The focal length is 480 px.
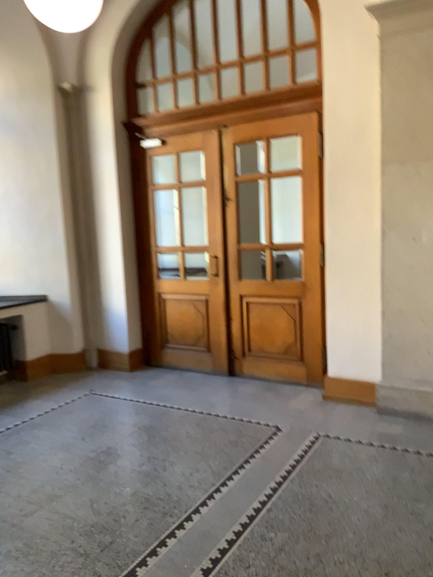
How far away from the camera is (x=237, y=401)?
440cm

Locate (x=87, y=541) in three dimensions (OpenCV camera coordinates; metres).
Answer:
(-0.67, 1.35, 2.52)

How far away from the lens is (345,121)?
4.07m

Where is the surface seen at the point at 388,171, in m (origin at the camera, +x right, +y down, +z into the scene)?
(1.38, -0.89, 3.85)

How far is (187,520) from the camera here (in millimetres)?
2652

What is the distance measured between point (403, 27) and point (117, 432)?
3815 millimetres

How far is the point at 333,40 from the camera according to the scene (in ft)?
13.3

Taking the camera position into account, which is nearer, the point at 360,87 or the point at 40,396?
the point at 360,87

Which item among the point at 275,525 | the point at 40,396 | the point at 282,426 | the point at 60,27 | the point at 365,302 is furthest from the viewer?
the point at 40,396

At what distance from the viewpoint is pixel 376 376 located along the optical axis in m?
4.14

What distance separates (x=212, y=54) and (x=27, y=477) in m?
4.22

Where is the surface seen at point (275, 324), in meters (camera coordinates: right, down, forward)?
(0.61, 0.43, 4.95)

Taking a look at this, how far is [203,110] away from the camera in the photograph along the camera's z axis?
4.99 meters

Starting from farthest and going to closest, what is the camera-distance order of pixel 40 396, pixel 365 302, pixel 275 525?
pixel 40 396, pixel 365 302, pixel 275 525

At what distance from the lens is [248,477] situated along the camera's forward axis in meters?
3.06

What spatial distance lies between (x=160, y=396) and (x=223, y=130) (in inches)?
107

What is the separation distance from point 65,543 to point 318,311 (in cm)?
298

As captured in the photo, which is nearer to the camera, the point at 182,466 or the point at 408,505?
the point at 408,505

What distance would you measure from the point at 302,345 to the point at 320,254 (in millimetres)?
956

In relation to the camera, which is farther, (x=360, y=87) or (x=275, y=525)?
(x=360, y=87)

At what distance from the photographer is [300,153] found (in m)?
4.52

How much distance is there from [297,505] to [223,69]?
406 cm

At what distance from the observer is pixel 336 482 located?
116 inches
